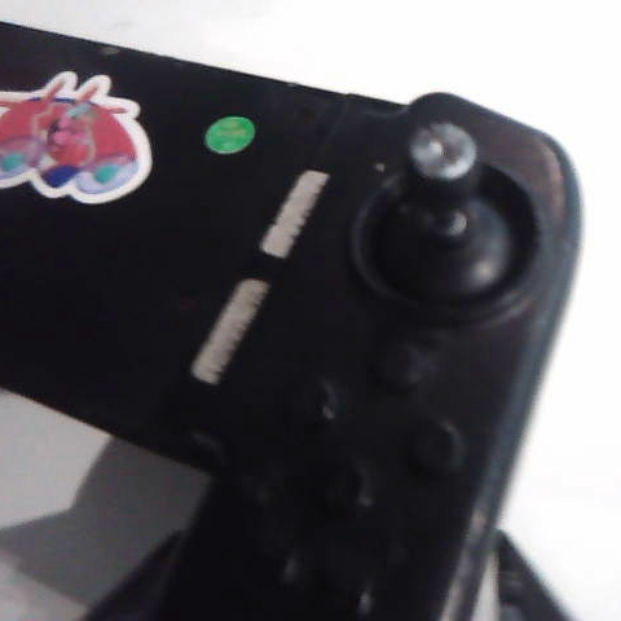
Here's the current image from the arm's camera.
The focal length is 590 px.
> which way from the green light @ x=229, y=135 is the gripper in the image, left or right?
Right
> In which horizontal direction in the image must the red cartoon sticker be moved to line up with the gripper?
Right
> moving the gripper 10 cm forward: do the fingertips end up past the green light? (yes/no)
Yes
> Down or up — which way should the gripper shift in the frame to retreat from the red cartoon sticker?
Down
